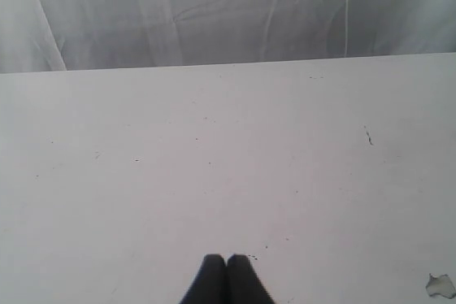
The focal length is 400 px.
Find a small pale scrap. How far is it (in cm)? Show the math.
Location: (439, 286)
Edge pixels: (426, 286), (453, 286)
Span in the image = 453 - 426 = 27 px
Actual span ≈ 1.9 cm
Depth = focal length × actual span / span in the image = 400 × 1.9 / 27 = 28.1 cm
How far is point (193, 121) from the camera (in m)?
0.533
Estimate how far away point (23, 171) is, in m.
0.469
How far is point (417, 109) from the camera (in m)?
0.511
